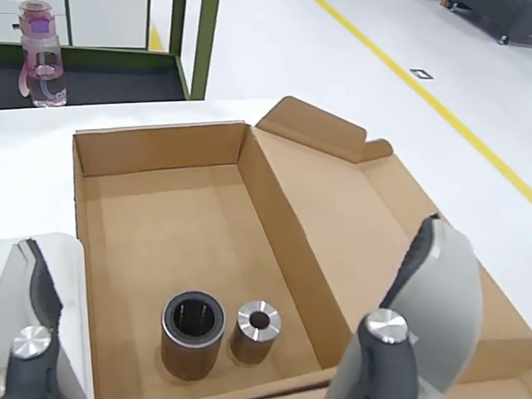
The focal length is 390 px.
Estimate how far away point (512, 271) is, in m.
1.336
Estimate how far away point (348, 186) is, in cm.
52.2
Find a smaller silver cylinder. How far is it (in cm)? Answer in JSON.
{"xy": [257, 331], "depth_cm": 33.6}
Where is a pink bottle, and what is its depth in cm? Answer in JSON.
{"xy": [42, 55], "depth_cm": 80.1}
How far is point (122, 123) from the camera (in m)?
0.573
